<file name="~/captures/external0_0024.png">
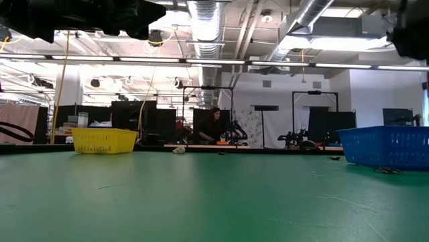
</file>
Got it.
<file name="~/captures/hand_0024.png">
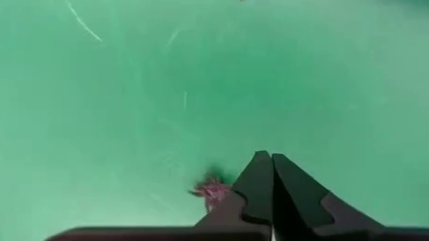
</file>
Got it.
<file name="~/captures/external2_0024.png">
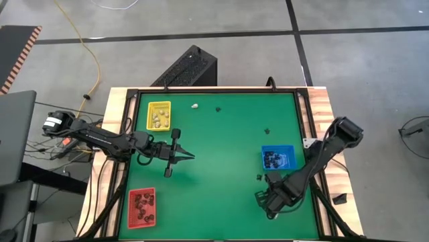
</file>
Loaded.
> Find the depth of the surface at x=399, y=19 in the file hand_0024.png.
0.147 m
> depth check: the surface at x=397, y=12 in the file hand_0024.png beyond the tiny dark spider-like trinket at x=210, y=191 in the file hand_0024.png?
no
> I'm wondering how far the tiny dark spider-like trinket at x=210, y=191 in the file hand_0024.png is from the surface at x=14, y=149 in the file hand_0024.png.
0.125 m
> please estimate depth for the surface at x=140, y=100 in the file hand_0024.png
0.183 m
